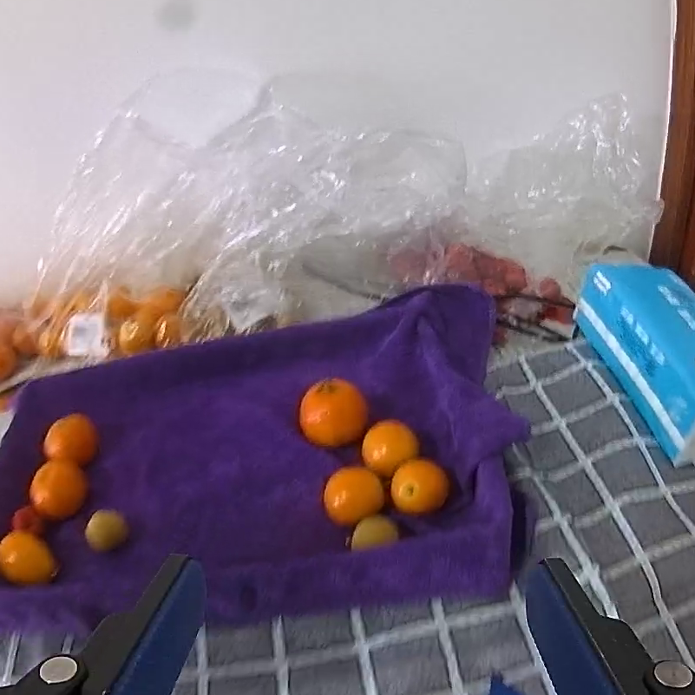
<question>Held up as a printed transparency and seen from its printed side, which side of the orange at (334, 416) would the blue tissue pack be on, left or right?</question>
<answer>right</answer>
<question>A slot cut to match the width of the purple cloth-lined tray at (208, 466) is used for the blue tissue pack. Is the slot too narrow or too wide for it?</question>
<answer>too wide</answer>
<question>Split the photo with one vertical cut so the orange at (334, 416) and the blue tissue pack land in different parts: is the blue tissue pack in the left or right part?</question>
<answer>right</answer>
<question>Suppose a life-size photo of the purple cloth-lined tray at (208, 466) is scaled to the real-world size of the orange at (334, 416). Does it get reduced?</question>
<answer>yes</answer>
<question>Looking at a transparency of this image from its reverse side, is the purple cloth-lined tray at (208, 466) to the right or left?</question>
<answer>right</answer>
